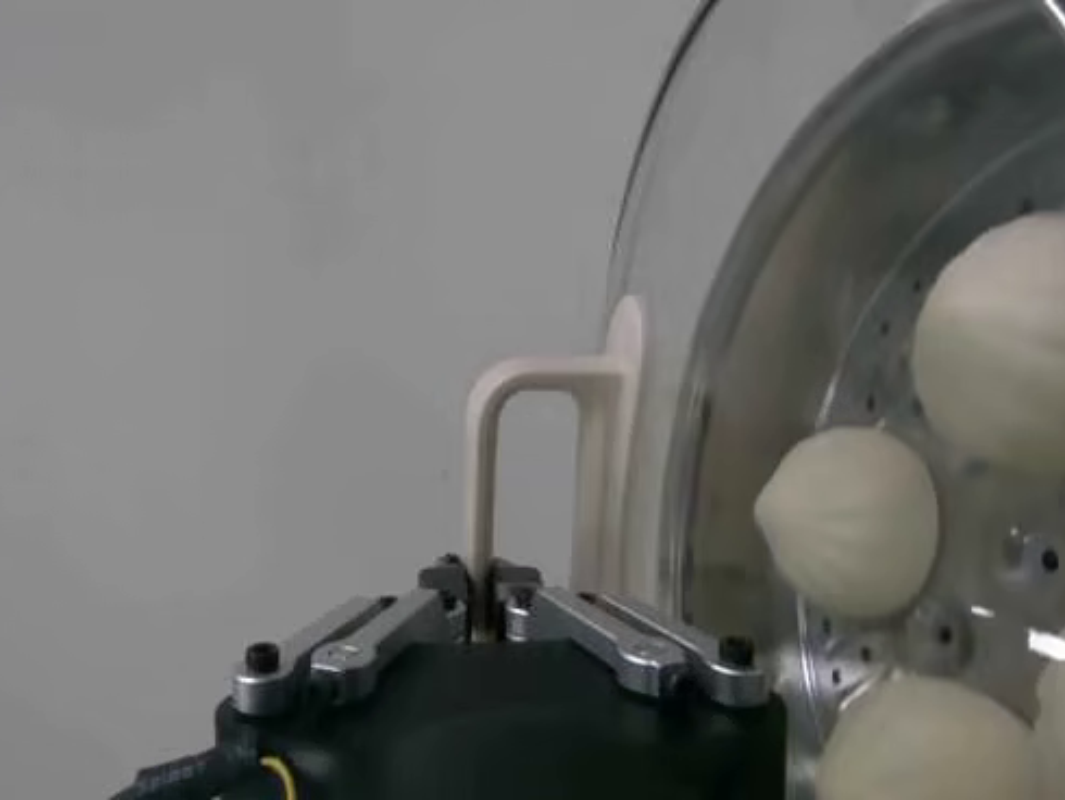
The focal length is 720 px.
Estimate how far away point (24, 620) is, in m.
0.57
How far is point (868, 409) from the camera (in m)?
0.31
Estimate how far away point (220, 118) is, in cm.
51.2
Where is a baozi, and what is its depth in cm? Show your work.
Location: (846, 520)
Edges: (802, 595), (905, 446)
Apparent size = sqrt((905 - 802)**2 + (595 - 446)**2) = 181 px
Physical size ~ 7.1 cm
Depth = focal length * physical size / apparent size = 720 * 7.1 / 181 = 28.2 cm
